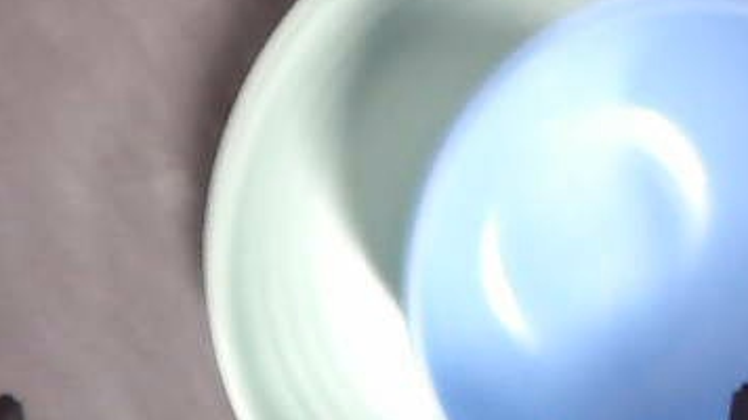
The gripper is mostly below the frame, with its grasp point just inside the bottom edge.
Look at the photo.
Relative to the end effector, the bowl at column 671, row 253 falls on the right.
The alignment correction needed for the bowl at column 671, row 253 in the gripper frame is 0.082 m right and 0.043 m down.
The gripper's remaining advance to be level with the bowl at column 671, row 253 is 0.146 m.
